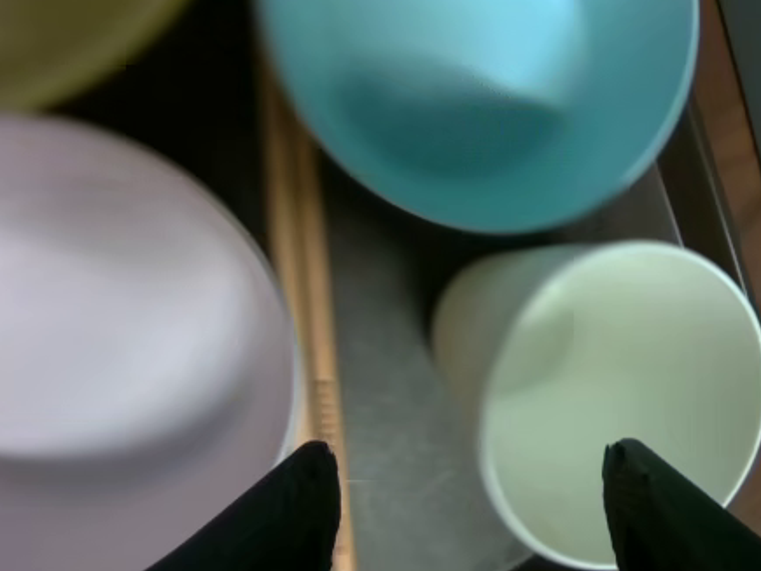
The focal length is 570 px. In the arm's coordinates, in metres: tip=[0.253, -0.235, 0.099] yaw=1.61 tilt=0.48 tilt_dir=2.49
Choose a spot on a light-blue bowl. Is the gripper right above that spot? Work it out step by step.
Light-blue bowl: at (499, 163)
Where the gripper would land: (366, 340)
Error right in the image ≈ 0.042 m
Error up in the image ≈ 0.059 m
Image right, in the arm's axes = (cos(yaw), sin(yaw)) = (cos(1.61), sin(1.61)) = (-0.039, 0.999)
Image up, in the arm's axes = (-sin(yaw), cos(yaw)) = (-0.999, -0.039)
Move = error right * image right + error up * image up = 0.042 * (-0.039, 0.999) + 0.059 * (-0.999, -0.039) = (-0.061, 0.040) m
Goal = tip + move = (0.253, -0.235) + (-0.061, 0.040) = (0.192, -0.195) m
Distance to move = sqrt((-0.061)^2 + 0.040^2) = 0.073 m
Lined up (within 0.02 m)? 0.073 >= 0.02, so no
